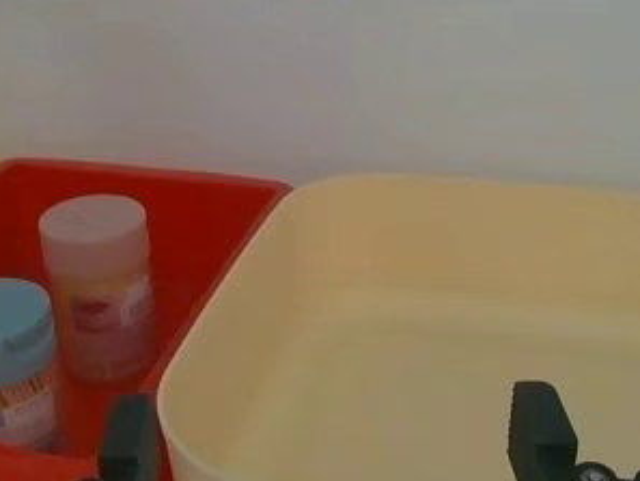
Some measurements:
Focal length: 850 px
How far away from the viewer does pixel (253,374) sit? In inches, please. Somewhere near 15 inches.
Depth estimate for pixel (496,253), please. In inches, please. Looks like 18 inches.
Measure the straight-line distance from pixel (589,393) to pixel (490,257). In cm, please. About 9 centimetres apart.
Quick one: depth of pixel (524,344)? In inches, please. Somewhere near 18 inches.
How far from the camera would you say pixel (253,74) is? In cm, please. It's roughly 52 centimetres from the lens.
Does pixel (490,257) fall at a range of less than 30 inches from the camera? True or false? true
